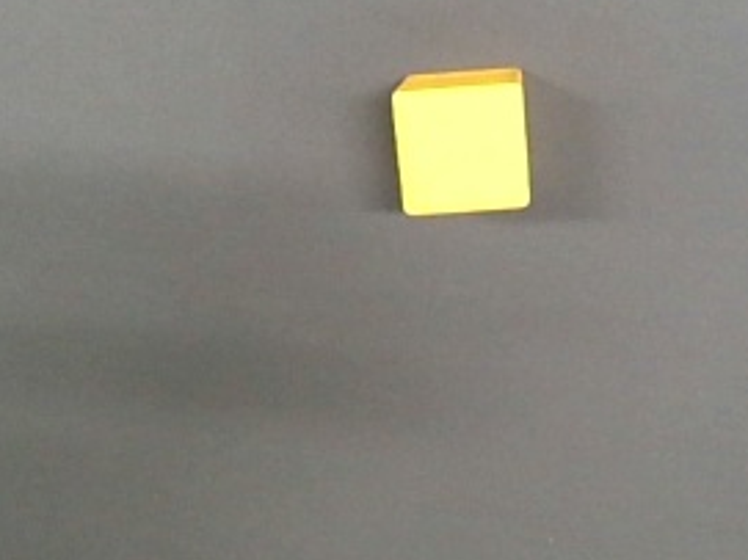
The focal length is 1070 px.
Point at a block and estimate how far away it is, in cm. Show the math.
Location: (456, 120)
Edge pixels: (456, 71), (466, 212)
Size in the image = √((466 - 456)² + (212 - 71)²) = 141 px
Real size ≈ 5.6 cm
Distance from the camera = focal length × real size / size in the image = 1070 × 5.6 / 141 = 42.5 cm
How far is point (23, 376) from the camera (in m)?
0.508
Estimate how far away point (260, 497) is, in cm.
51.7
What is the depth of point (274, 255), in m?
0.485
